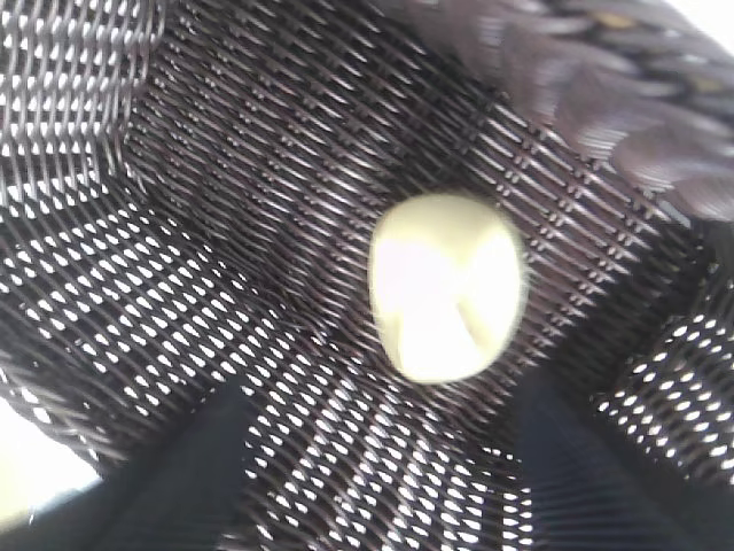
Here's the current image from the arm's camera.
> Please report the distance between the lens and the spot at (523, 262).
22.0 centimetres
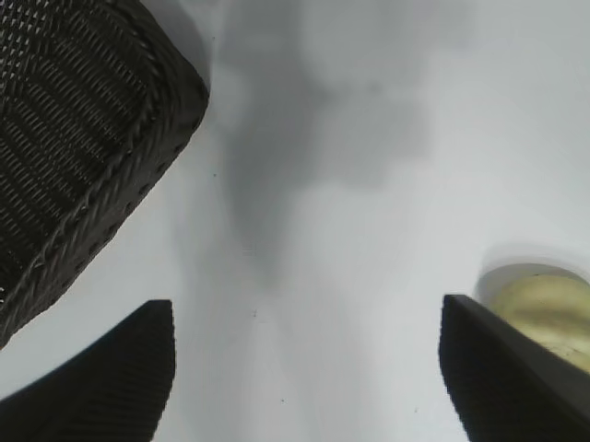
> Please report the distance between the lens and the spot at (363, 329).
28.2 centimetres
